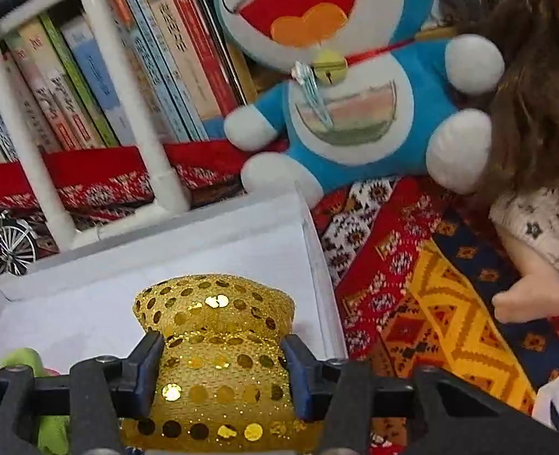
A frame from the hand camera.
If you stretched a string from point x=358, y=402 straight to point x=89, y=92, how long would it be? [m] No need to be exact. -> About 0.39 m.
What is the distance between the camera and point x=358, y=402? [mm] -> The camera is 78 mm from point x=358, y=402.
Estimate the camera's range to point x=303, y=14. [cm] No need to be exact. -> I'd say 24 cm.
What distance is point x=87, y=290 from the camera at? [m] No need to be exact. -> It's 0.31 m away.
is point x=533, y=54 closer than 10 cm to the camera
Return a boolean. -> False
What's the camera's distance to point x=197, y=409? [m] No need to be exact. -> It's about 0.10 m away.
